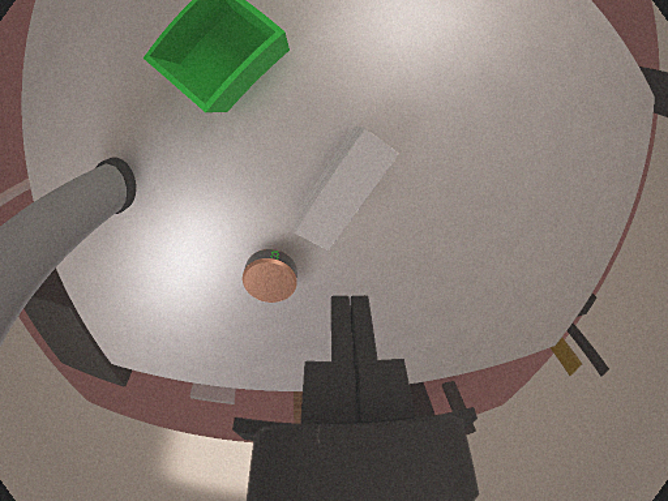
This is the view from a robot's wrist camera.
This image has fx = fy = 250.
* **the can at 270,275 depth estimate:** 363 millimetres
* **the bin at 217,51 depth estimate:** 222 millimetres
* **the spot at 501,285 distance from lens:** 490 millimetres
* **the spot at 219,388 or the block at 343,187 nearer camera:** the block at 343,187
* **depth of the spot at 266,256:** 356 millimetres
